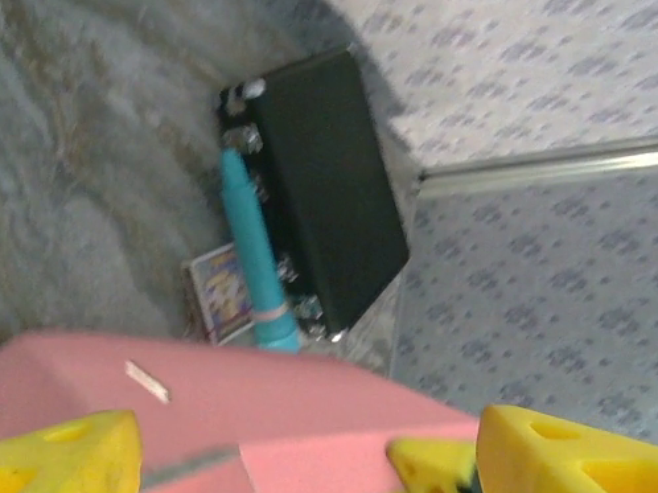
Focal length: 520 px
Q: The length of the small printed card at (221, 294) is what?
A: I'd guess 3.6 inches.
Q: Can you measure the teal pen at (254, 253) to the pink panel at (267, 406)?
A: Somewhere around 11.5 inches.
Q: The small printed card at (221, 294) — depth?
A: Close to 20.1 inches.
